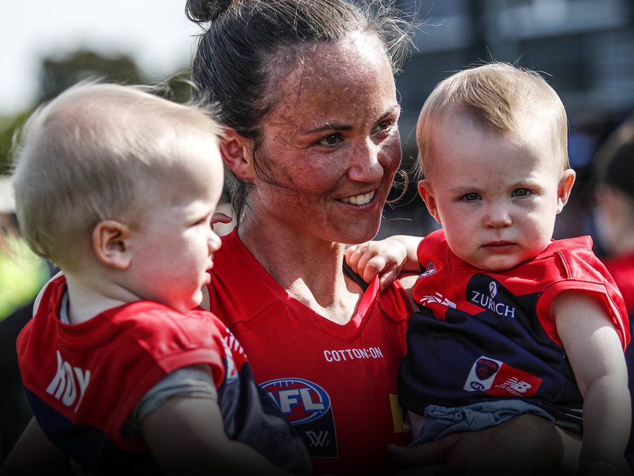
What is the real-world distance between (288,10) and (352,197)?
60 cm

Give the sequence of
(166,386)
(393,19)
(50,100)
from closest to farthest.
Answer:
(166,386) < (50,100) < (393,19)

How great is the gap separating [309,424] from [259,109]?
3.04 feet

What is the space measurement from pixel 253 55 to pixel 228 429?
1124 mm

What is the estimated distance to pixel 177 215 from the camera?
1.45 m

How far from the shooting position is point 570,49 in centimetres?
1233

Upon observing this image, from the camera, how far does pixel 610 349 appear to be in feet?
5.43

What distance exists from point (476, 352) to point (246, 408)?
0.67m

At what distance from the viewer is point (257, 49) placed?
6.65ft

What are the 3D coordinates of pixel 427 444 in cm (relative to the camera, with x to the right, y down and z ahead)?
(29, 55, 177)

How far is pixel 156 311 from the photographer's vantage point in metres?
1.40

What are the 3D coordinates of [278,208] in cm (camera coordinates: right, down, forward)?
(-12, -9, 209)

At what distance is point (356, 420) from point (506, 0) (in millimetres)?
10044

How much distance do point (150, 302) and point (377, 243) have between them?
1.02m

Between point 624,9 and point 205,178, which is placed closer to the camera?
point 205,178

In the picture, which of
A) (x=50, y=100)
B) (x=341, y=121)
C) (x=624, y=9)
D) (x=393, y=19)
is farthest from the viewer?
(x=624, y=9)

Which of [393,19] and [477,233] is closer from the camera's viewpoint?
[477,233]

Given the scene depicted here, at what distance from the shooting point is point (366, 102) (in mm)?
1953

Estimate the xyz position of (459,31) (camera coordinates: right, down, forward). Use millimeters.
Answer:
(2417, -3504, 11322)

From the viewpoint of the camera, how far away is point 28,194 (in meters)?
1.45

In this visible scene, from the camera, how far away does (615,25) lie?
42.0ft

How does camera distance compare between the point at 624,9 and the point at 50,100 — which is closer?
the point at 50,100

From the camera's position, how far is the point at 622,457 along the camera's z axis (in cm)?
156
